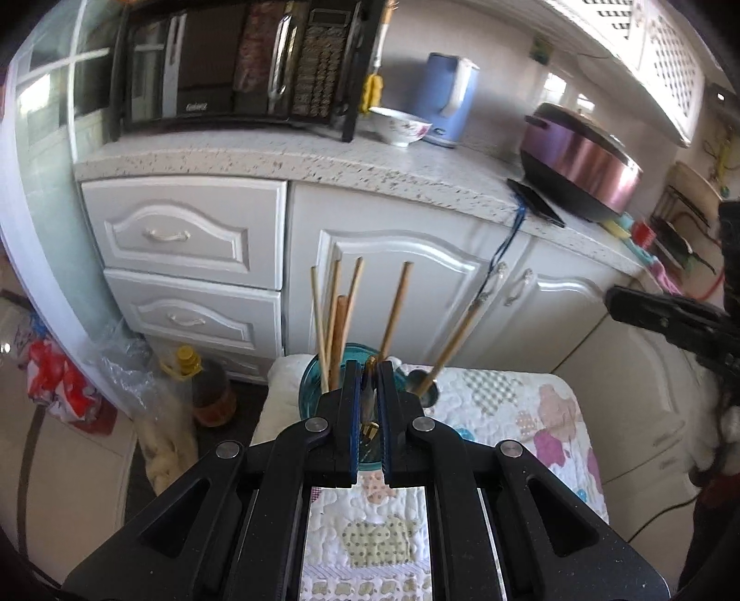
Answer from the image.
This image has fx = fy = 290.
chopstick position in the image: 456,342
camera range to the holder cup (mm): 260
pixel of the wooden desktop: No wooden desktop visible
